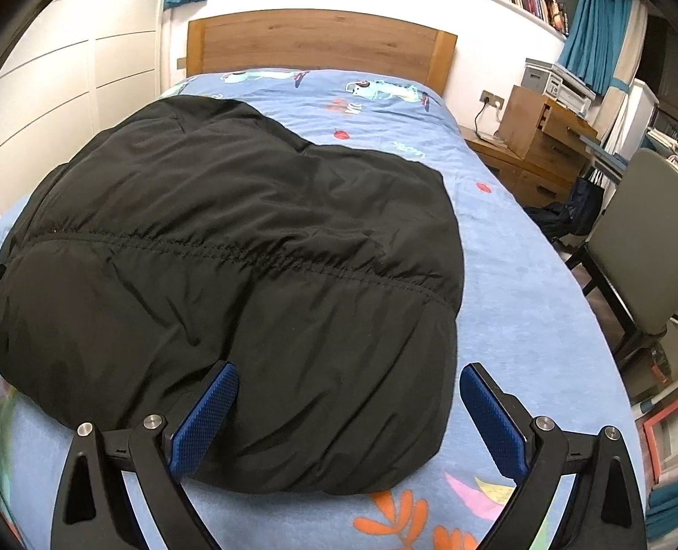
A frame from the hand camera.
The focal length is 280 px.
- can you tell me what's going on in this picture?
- a gripper with two blue-padded fingers is held over a bed with a blue patterned cover, where a big dark puffy fabric item is spread out.
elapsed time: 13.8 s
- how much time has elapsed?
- 13.8 seconds have elapsed.
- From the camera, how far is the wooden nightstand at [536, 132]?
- Looks like 104.8 cm.
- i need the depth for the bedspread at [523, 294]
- About 30.6 cm.
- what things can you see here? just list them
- bed, dark puffy fabric item, wooden headboard, chair, drawers, curtains, gripper fingers
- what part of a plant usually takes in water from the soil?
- the roots
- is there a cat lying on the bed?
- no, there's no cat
